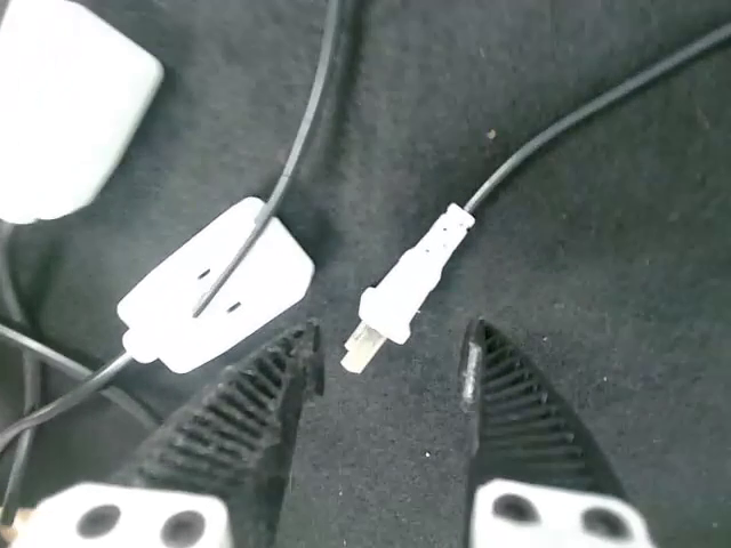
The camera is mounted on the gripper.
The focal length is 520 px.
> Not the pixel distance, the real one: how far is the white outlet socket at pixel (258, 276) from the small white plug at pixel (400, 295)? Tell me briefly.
I'd say 3.8cm.
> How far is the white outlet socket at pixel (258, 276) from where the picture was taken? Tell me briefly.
It's 13.9cm away.
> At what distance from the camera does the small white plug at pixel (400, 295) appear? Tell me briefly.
I'd say 13.8cm.
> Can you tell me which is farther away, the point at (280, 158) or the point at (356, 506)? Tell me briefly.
The farther one is the point at (356, 506).
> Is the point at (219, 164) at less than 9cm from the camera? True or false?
false
